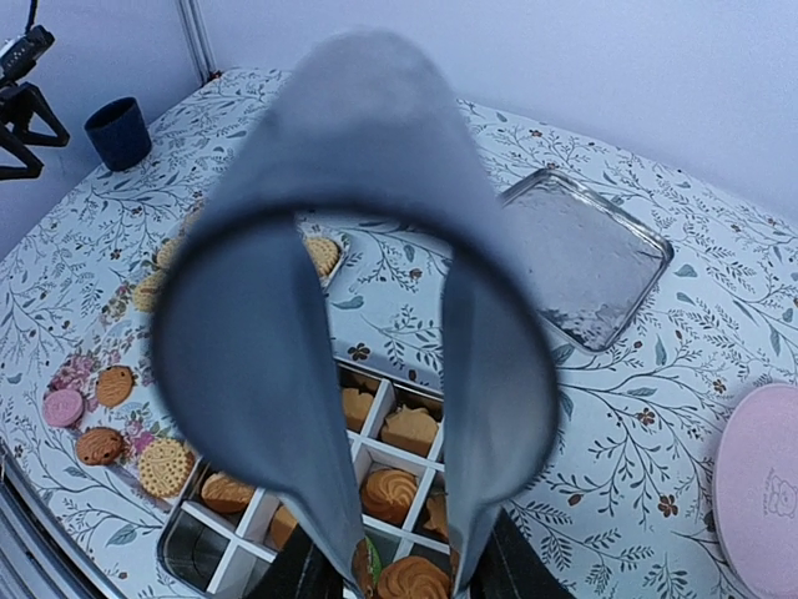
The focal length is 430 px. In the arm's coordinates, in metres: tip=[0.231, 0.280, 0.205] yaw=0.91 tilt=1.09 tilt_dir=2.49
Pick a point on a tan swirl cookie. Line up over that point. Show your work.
Tan swirl cookie: pixel (165, 462)
Going straight down, the gripper lands at: (417, 548)
Gap right in the image ≈ -0.189 m
Gap up in the image ≈ 0.054 m
Image right, in the arm's axes = (cos(yaw), sin(yaw)) = (cos(0.91), sin(0.91)) = (0.614, 0.790)
Image up, in the arm's axes = (-sin(yaw), cos(yaw)) = (-0.790, 0.614)
Move = gap right × image right + gap up × image up = -0.189 × (0.614, 0.790) + 0.054 × (-0.790, 0.614) = (-0.159, -0.116) m
Target = tip + move = (0.231, 0.280) + (-0.159, -0.116) = (0.072, 0.164) m
Length of the move = √((-0.159)² + (-0.116)²) = 0.197 m
Lined up to begin with (within 0.02 m)? 0.197 ≥ 0.02, so no
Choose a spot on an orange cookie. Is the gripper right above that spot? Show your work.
Orange cookie: pixel (115, 381)
Going straight down, the gripper lands at: (417, 548)
Gap right in the image ≈ -0.266 m
Gap up in the image ≈ 0.122 m
Image right, in the arm's axes = (cos(yaw), sin(yaw)) = (cos(0.91), sin(0.91)) = (0.614, 0.790)
Image up, in the arm's axes = (-sin(yaw), cos(yaw)) = (-0.790, 0.614)
Move = gap right × image right + gap up × image up = -0.266 × (0.614, 0.790) + 0.122 × (-0.790, 0.614) = (-0.260, -0.135) m
Target = tip + move = (0.231, 0.280) + (-0.260, -0.135) = (-0.029, 0.145) m
Length of the move = √((-0.260)² + (-0.135)²) = 0.293 m
Lined up (within 0.02 m)? 0.293 ≥ 0.02, so no
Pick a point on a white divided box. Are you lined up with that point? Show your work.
White divided box: pixel (192, 539)
Going straight down, the gripper lands at: (417, 548)
Gap right in the image ≈ -0.147 m
Gap up in the image ≈ -0.003 m
Image right, in the arm's axes = (cos(yaw), sin(yaw)) = (cos(0.91), sin(0.91)) = (0.614, 0.790)
Image up, in the arm's axes = (-sin(yaw), cos(yaw)) = (-0.790, 0.614)
Move = gap right × image right + gap up × image up = -0.147 × (0.614, 0.790) + (-0.003) × (-0.790, 0.614) = (-0.088, -0.118) m
Target = tip + move = (0.231, 0.280) + (-0.088, -0.118) = (0.143, 0.162) m
Length of the move = √((-0.088)² + (-0.118)²) = 0.147 m
Lined up (within 0.02 m)? 0.147 ≥ 0.02, so no
